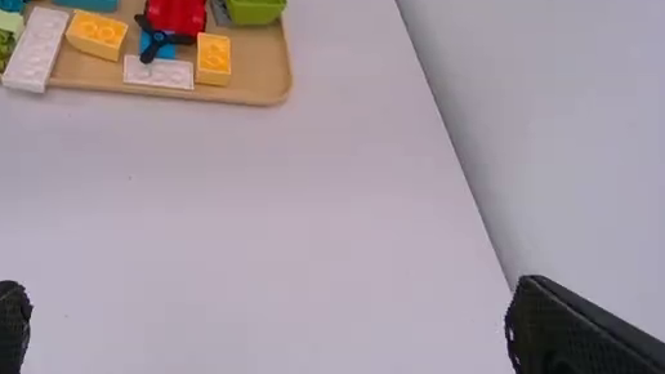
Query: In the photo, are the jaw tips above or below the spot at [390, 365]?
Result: above
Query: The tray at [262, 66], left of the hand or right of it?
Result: left
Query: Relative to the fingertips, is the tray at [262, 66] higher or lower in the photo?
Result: higher
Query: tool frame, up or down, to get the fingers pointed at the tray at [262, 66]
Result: down
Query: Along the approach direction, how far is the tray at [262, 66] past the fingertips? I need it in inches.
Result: 17.0 in
